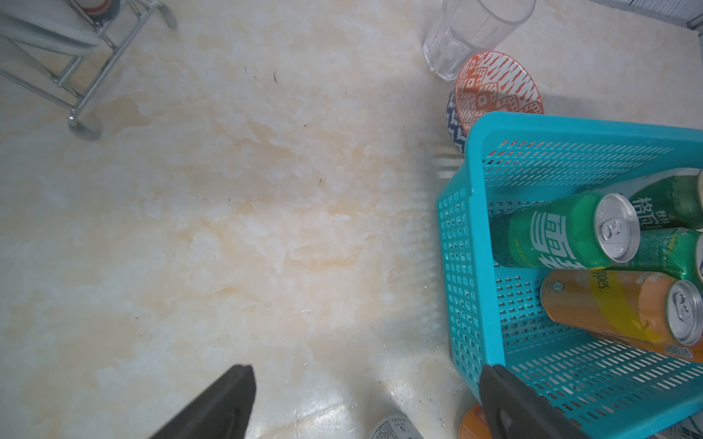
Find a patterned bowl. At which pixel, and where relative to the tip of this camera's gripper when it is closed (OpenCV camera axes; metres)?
[495,86], offset (0.151, -0.200, 0.179)

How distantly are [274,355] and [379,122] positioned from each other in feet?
0.815

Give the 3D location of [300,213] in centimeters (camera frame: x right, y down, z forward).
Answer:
(-5.8, -1.5, 24.4)

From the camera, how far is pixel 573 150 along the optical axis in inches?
9.51

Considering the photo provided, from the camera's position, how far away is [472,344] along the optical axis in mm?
220

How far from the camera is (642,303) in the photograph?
220 millimetres

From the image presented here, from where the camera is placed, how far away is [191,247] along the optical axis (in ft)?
0.706

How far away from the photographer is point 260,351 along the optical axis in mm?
224

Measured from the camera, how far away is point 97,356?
0.192 m

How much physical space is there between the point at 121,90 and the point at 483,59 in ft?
1.105

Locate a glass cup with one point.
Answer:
(475, 30)

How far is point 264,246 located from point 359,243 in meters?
0.094

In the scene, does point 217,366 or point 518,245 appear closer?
point 217,366

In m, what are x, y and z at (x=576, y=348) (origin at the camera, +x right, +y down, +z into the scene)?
(0.278, 0.142, 0.314)

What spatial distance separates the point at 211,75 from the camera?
0.758 feet

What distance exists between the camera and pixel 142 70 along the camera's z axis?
215 millimetres

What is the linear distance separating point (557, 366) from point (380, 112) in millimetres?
341

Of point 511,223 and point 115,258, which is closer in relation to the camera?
point 115,258

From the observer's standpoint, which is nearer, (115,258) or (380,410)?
(115,258)
